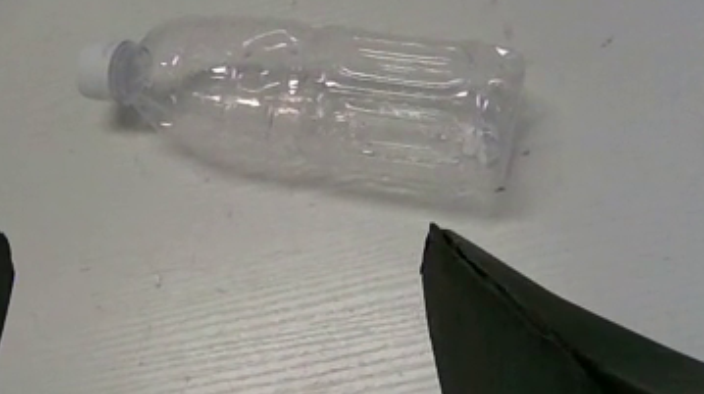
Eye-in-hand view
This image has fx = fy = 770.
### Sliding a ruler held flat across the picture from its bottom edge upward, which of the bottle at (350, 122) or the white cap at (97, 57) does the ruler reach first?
the bottle

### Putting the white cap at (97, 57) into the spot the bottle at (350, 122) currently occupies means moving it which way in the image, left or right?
right

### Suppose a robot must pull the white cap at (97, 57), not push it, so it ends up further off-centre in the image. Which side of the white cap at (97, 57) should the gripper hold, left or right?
left

